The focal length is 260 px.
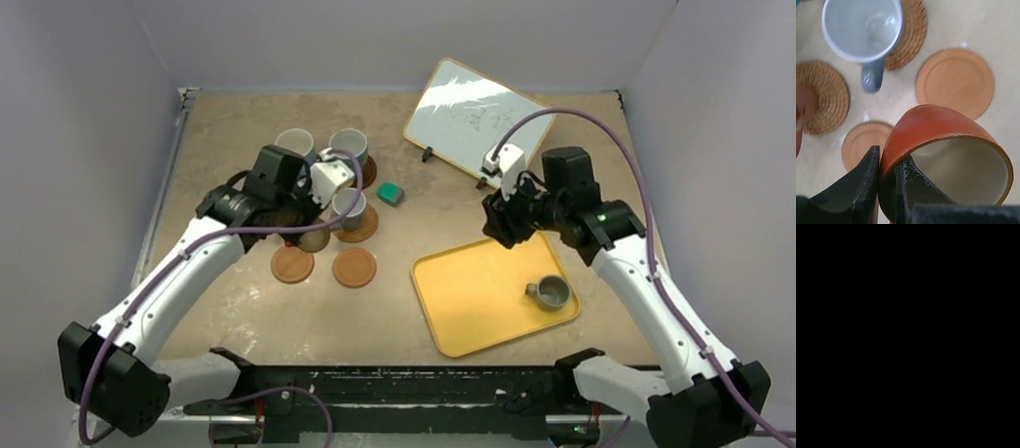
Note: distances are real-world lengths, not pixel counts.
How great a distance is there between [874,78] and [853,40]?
0.156 ft

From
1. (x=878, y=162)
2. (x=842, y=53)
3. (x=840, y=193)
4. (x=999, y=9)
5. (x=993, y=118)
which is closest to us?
(x=840, y=193)

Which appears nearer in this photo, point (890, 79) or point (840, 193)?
point (840, 193)

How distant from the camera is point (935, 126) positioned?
11.6 cm

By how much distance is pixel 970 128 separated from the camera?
11.8cm

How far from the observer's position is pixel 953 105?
303 millimetres

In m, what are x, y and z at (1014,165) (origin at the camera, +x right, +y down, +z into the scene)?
(0.130, 0.065, 0.313)

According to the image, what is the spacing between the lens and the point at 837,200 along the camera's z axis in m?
0.07

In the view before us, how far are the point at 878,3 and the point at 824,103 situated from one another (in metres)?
0.14

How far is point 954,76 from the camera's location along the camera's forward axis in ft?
0.97

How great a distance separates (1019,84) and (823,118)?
0.24 metres

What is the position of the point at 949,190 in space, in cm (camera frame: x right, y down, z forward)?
(2.4, 4.5, 14.8)

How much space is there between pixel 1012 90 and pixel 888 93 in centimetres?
14.6

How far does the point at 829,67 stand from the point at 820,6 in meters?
0.07

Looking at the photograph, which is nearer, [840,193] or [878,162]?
[840,193]

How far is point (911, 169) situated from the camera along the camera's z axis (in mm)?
104

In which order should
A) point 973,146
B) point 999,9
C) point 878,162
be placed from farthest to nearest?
point 999,9, point 973,146, point 878,162

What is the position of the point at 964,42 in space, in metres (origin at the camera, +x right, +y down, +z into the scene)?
(0.064, -0.080, 0.292)

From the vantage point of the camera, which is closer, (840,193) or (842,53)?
(840,193)

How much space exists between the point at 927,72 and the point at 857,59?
105mm

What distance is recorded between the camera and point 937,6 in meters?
0.29

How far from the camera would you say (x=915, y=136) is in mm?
113

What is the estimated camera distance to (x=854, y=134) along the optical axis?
0.33 m
